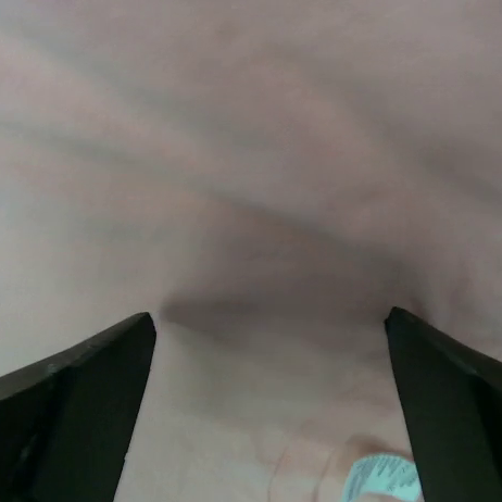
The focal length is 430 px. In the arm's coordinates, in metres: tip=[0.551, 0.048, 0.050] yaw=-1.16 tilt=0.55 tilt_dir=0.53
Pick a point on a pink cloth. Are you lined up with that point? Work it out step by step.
Pink cloth: pixel (263, 173)
Where the gripper would land: (273, 307)
Offset right in the image ~ -0.003 m
Offset up in the image ~ 0.049 m
Image right, in the arm's axes = (cos(yaw), sin(yaw)) = (cos(-1.16), sin(-1.16)) = (0.399, -0.917)
Image up, in the arm's axes = (-sin(yaw), cos(yaw)) = (0.917, 0.399)
Move = offset right * image right + offset up * image up = -0.003 * (0.399, -0.917) + 0.049 * (0.917, 0.399) = (0.044, 0.022) m
Target = tip + move = (0.551, 0.048) + (0.044, 0.022) = (0.595, 0.070) m
Length of the move = sqrt(0.044**2 + 0.022**2) = 0.049 m
Lined up (within 0.02 m)? 0.049 >= 0.02, so no
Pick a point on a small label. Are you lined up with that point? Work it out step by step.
Small label: pixel (381, 473)
Where the gripper would land: (273, 307)
Offset right in the image ~ 0.045 m
Offset up in the image ~ -0.080 m
Image right, in the arm's axes = (cos(yaw), sin(yaw)) = (cos(-1.16), sin(-1.16)) = (0.399, -0.917)
Image up, in the arm's axes = (-sin(yaw), cos(yaw)) = (0.917, 0.399)
Move = offset right * image right + offset up * image up = 0.045 * (0.399, -0.917) + (-0.080) * (0.917, 0.399) = (-0.055, -0.073) m
Target = tip + move = (0.551, 0.048) + (-0.055, -0.073) = (0.496, -0.025) m
Length of the move = sqrt((-0.055)**2 + (-0.073)**2) = 0.091 m
Lined up (within 0.02 m)? 0.091 >= 0.02, so no
